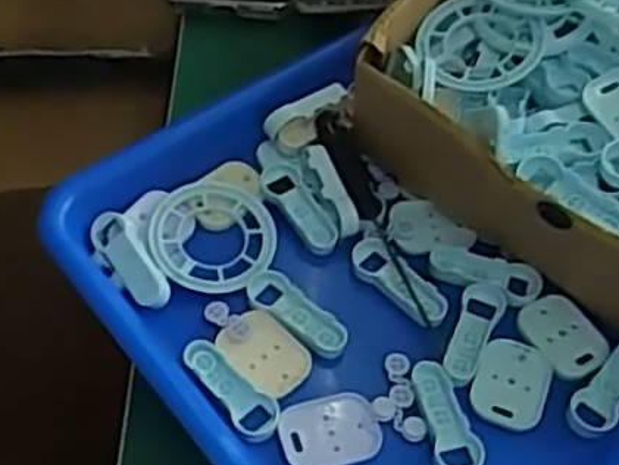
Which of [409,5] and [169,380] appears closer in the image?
[169,380]

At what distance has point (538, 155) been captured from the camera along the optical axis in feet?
1.29

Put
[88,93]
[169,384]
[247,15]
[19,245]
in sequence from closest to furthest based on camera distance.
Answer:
[169,384]
[247,15]
[19,245]
[88,93]

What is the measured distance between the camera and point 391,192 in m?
0.45

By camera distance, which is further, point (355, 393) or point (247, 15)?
point (247, 15)

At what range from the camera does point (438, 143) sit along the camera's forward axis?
1.309ft

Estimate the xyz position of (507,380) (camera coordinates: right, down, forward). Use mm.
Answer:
(83, 62, 391)

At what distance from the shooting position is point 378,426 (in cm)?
37.9

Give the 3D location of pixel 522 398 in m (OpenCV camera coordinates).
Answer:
(0.089, 0.069, 0.388)

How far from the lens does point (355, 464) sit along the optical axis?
0.37m

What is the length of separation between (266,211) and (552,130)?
0.13 metres

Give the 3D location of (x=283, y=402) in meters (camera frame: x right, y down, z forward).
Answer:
(-0.011, 0.070, 0.380)

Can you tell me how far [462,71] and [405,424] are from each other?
160 millimetres

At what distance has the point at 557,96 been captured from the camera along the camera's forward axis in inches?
16.45

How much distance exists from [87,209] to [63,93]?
0.40 meters

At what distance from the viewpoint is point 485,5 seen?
430mm

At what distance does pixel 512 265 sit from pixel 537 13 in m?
0.11

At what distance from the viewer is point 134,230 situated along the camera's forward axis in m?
0.42

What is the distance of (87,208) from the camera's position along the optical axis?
0.41 meters

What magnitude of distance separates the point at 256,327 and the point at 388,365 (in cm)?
5.9

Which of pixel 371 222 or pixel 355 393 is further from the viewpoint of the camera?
pixel 371 222

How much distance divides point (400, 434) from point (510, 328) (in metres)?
0.07

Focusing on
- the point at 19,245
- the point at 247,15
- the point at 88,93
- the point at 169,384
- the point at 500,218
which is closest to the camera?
the point at 169,384
